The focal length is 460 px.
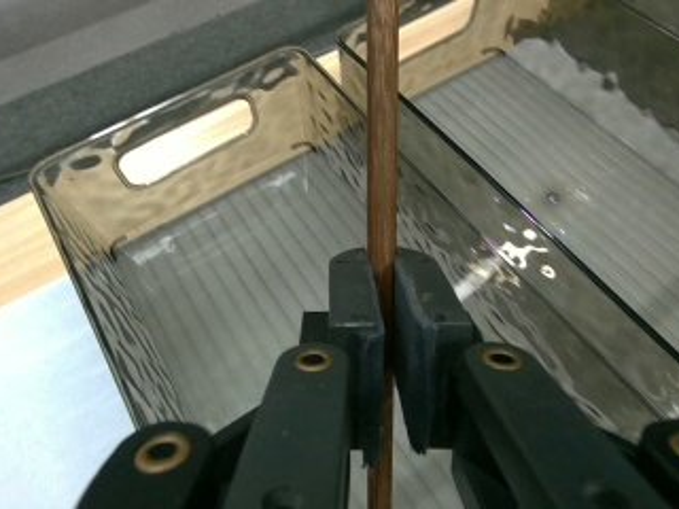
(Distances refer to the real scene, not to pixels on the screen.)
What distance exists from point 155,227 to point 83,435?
123 millimetres

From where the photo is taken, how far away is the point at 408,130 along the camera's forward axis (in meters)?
0.233

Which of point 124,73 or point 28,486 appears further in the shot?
point 124,73

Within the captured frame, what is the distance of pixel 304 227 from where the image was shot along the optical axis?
0.933 ft

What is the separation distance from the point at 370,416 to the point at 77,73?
160.7 cm

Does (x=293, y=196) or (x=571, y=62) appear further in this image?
(x=571, y=62)

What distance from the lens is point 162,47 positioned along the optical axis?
1.414 meters

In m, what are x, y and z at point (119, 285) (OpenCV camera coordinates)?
(-0.126, 0.018, 0.263)

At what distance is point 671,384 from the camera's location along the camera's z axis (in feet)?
0.574

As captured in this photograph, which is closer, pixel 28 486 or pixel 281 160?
pixel 28 486

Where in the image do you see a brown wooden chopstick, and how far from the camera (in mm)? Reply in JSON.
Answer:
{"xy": [380, 136], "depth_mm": 90}

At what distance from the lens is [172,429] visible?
2.46 inches

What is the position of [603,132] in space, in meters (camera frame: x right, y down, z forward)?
(0.181, -0.084, 0.313)

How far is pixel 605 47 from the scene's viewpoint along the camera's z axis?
0.313 metres

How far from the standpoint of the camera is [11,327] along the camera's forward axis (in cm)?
26.0

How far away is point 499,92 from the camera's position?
1.095 feet

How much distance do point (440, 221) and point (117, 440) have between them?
0.194 m

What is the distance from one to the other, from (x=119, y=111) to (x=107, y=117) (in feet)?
0.127
